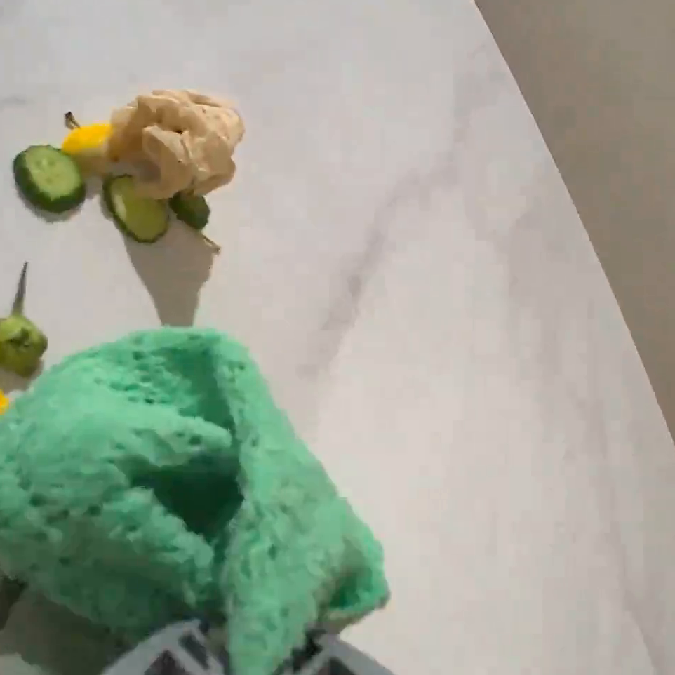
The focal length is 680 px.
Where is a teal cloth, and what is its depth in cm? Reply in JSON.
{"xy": [154, 467], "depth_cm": 9.9}
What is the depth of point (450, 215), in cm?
50.4
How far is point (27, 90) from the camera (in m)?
0.257
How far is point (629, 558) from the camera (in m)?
0.536
